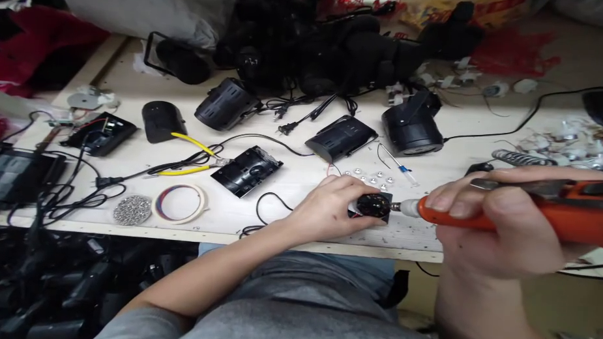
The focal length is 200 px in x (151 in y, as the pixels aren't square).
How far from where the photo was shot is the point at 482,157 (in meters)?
0.415

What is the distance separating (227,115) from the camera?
0.346 meters

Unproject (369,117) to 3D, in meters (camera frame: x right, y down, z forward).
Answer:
(0.137, -0.142, 0.431)

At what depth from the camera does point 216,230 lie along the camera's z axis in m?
0.336

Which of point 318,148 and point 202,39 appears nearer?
point 318,148

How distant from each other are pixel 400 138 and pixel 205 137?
36.5 cm

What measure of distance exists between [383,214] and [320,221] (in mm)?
102

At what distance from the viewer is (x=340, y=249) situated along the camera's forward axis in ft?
1.091

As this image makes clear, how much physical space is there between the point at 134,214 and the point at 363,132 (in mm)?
456

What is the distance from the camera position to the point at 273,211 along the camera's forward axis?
352 mm

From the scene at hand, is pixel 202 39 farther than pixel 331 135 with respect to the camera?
Yes

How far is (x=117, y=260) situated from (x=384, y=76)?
0.975 metres

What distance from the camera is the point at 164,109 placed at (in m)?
0.384

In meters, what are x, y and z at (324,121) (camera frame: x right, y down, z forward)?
(0.046, -0.133, 0.429)

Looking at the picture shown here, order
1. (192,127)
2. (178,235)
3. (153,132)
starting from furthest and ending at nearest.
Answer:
(192,127)
(153,132)
(178,235)

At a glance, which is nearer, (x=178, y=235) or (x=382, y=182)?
(x=178, y=235)

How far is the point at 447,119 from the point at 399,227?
309 mm

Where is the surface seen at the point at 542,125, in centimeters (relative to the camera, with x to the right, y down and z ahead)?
(46.7, -11.4, 44.4)

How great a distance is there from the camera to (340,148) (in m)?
0.366

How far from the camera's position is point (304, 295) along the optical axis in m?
0.261

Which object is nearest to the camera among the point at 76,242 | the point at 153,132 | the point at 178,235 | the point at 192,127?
the point at 178,235

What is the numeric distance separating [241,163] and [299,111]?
195mm

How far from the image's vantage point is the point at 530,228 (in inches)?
4.76
